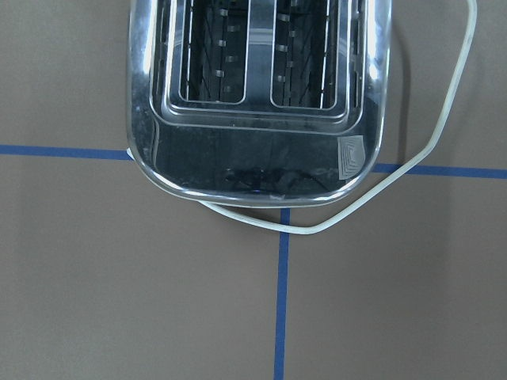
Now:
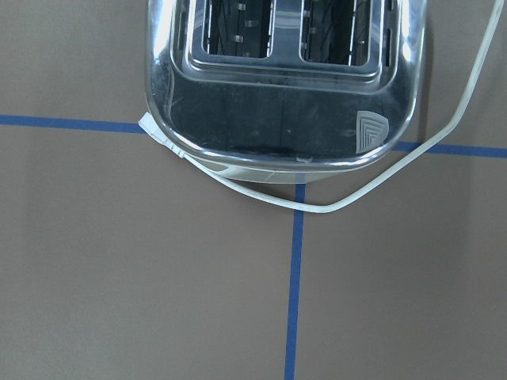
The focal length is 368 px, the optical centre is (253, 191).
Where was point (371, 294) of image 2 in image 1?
[355, 312]
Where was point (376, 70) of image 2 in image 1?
[344, 112]
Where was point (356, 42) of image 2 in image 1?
[327, 82]
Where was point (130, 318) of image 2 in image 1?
[121, 341]
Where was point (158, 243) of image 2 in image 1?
[147, 266]
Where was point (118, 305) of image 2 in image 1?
[109, 328]
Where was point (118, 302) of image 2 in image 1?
[109, 325]
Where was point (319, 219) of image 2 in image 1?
[304, 240]
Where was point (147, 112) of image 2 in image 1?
hidden
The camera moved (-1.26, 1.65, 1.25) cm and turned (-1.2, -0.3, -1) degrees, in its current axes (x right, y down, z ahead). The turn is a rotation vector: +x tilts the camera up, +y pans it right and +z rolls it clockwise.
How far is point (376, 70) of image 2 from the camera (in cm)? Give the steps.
In image 1: (344, 112)
Lens distortion: small
With the camera's turn undone = (344, 112) rotated by (1.2, 0.3, 1) degrees = (348, 105)
Shift in y = 105 - 70 = 35 px
Pixels from centre = 105 - 191 = -86 px
Depth = (focal length × move down - pixels from centre × move ahead) / shift = (368 × 1.65 - (-86) × 1.25) / 35 = (607.2 - (-107.5)) / 35 = 714.7 / 35 = 20.4 cm
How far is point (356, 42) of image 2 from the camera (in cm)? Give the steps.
In image 1: (327, 82)
Lens distortion: small
With the camera's turn undone = (327, 82) rotated by (1.2, 0.3, 1) degrees = (331, 75)
Shift in y = 75 - 42 = 33 px
Pixels from centre = 75 - 191 = -116 px
Depth = (focal length × move down - pixels from centre × move ahead) / shift = (368 × 1.65 - (-116) × 1.25) / 33 = (607.2 - (-145)) / 33 = 752.2 / 33 = 22.8 cm
